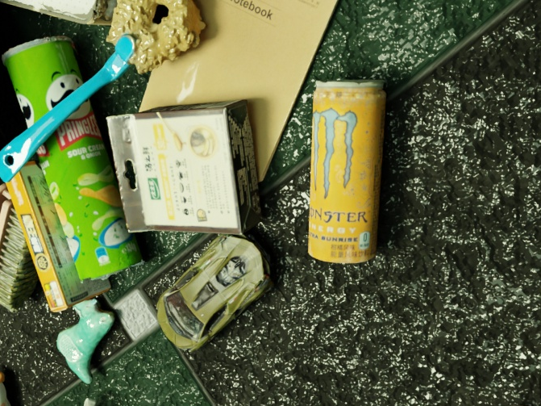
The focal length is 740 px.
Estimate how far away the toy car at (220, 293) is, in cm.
72.4
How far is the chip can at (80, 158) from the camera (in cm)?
74.2
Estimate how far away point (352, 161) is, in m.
0.583
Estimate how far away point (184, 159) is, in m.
0.656
